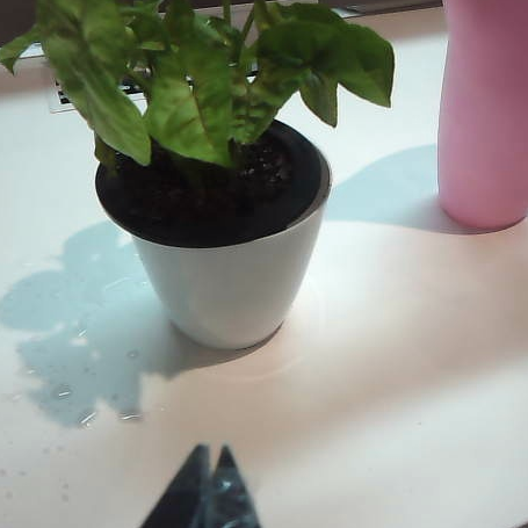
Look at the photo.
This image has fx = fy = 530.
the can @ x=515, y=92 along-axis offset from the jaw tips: 0.31 m.
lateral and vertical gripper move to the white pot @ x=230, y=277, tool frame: 0.01 m left, then 0.08 m down.
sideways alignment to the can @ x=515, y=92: 0.18 m right.
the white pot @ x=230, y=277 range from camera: 0.30 m.
